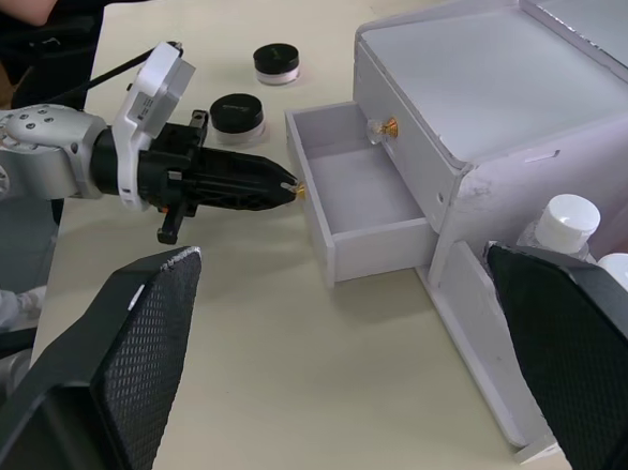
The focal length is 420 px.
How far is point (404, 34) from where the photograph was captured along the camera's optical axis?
0.304 metres

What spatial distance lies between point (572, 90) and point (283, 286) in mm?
226

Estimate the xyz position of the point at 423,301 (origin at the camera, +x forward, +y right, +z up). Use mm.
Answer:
(307, 79, -47)

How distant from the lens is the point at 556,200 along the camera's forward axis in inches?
8.31

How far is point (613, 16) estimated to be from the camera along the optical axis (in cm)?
29.2

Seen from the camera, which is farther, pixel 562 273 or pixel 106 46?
pixel 106 46

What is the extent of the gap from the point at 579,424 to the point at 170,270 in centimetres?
7.7

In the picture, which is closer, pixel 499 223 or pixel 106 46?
pixel 499 223

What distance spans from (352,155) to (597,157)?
7.45 inches

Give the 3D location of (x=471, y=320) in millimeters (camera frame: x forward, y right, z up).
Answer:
(261, 96, -52)

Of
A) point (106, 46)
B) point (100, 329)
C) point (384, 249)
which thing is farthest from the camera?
point (106, 46)

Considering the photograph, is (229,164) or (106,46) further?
(106,46)

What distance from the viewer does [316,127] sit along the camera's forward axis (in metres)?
0.353

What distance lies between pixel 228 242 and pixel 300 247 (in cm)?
5.9

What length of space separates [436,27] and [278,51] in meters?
0.229

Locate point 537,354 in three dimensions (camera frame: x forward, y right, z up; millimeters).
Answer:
(84, 44, -23)

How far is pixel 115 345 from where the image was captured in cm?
6.0

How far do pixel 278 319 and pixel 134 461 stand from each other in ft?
0.768

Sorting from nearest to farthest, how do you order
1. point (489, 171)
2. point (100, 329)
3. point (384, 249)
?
1. point (100, 329)
2. point (489, 171)
3. point (384, 249)

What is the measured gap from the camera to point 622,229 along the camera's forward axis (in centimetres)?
26.0

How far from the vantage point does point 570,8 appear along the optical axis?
1.011 feet

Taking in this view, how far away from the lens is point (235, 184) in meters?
0.290

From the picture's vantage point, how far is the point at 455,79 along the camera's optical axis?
10.39 inches
